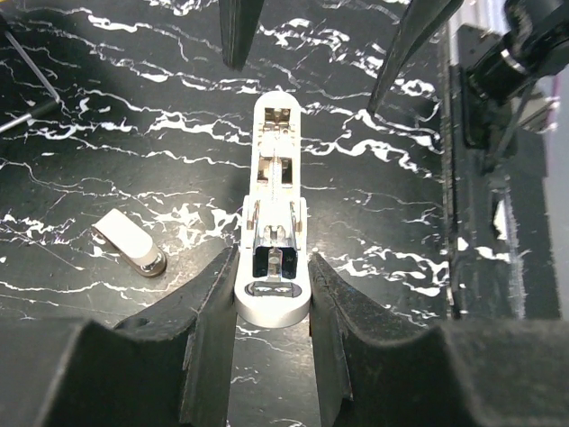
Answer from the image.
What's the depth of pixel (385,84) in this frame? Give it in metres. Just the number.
0.174
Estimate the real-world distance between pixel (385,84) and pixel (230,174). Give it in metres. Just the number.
0.211
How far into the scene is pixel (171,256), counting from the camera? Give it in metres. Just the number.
0.317
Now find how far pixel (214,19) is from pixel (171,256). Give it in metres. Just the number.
0.289
